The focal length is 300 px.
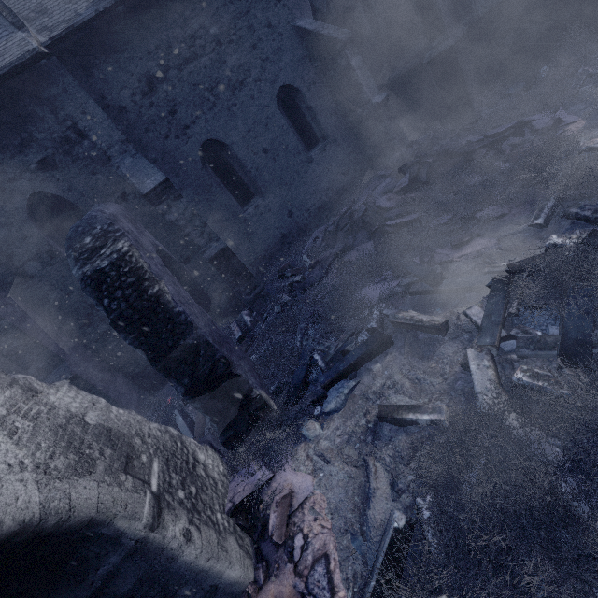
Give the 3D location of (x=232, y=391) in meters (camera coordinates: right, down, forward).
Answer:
(-0.99, 1.38, 4.43)

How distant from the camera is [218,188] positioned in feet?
28.0

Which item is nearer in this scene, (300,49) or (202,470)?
(202,470)

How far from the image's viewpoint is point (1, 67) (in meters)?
5.76

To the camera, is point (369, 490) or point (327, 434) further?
point (327, 434)

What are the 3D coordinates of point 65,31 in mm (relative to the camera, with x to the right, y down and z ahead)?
(-4858, -5578, 6230)

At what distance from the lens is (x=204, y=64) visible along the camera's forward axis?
25.7 feet

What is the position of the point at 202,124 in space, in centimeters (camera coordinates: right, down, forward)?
(-261, -470, 807)

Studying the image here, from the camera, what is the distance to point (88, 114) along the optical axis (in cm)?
676

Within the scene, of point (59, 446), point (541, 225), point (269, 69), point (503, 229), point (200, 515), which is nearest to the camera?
point (59, 446)

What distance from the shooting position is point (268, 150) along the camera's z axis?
895 centimetres

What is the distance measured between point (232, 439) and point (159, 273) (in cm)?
273

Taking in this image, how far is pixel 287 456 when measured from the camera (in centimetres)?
392

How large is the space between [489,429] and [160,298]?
4037 mm

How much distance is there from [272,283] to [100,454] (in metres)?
6.27

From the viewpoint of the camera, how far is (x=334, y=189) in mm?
10102

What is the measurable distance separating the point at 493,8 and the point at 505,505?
10.8m

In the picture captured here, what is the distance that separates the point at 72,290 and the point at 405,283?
7.60 meters

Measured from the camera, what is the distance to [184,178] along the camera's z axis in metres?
8.13

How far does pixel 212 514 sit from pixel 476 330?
375cm

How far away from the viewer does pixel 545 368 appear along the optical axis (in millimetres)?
2916

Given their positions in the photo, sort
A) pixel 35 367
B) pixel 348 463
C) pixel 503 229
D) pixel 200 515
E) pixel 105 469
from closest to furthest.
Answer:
pixel 105 469
pixel 200 515
pixel 348 463
pixel 503 229
pixel 35 367

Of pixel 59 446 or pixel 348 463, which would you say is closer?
pixel 59 446
